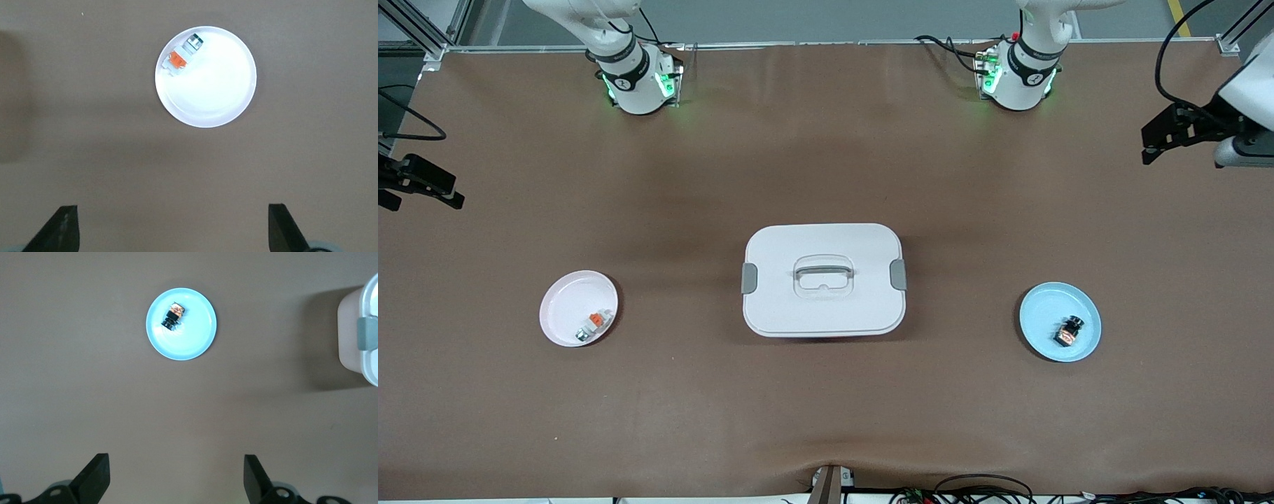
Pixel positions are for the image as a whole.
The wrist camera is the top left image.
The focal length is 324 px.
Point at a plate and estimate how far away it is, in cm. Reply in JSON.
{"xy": [218, 96], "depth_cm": 60.6}
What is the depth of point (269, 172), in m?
0.617
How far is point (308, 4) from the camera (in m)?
0.589
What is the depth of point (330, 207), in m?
0.620
